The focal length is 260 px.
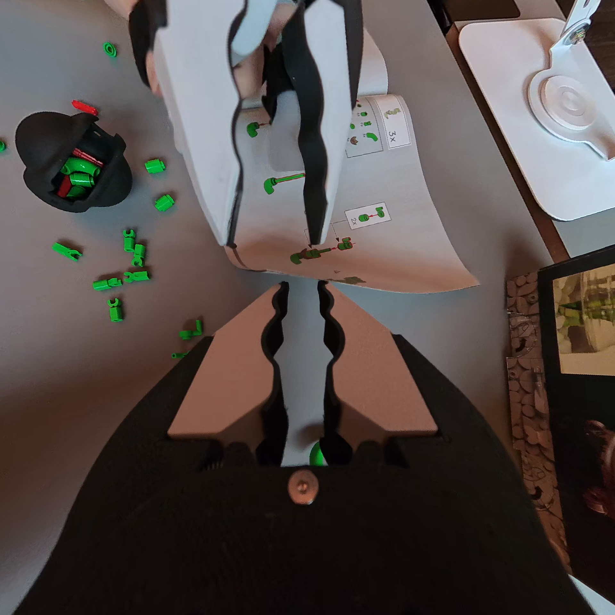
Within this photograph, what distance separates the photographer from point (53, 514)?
0.137 metres

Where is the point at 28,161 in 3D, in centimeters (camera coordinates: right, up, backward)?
(-14.3, 7.5, -13.2)

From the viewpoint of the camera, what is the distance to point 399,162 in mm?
219

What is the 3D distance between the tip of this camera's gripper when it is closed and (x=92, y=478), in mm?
118

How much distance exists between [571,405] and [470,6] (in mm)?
401

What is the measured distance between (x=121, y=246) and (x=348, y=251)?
156 mm

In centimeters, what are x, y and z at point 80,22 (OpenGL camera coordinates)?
(-17.2, 21.6, -19.6)

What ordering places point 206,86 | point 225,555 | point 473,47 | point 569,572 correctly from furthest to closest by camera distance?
1. point 473,47
2. point 569,572
3. point 206,86
4. point 225,555

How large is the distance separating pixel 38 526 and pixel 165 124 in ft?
0.852

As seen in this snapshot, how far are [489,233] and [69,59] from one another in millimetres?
353

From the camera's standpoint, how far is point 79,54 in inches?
7.50

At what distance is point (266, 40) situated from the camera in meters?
0.138

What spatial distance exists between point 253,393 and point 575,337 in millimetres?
203

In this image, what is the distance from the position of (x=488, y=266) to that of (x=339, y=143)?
171mm

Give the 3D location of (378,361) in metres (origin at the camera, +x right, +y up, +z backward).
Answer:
(0.023, -0.018, -0.084)

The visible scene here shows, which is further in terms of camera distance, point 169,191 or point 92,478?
point 169,191

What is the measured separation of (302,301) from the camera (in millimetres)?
184

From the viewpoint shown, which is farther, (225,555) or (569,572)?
(569,572)

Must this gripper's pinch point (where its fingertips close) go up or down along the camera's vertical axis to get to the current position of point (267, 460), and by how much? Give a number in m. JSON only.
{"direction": "down", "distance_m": 0.108}

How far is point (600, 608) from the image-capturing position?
0.580ft

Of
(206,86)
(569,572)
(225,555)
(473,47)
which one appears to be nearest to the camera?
(225,555)

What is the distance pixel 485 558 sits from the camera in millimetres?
41

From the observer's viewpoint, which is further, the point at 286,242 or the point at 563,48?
the point at 563,48

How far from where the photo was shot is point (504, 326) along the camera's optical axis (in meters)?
0.207

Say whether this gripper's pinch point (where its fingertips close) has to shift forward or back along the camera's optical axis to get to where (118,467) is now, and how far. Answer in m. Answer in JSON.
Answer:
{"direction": "back", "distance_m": 0.096}

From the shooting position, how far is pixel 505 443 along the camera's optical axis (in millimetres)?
188

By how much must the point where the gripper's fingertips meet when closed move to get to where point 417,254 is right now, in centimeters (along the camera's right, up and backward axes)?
(9.0, 2.9, -5.4)
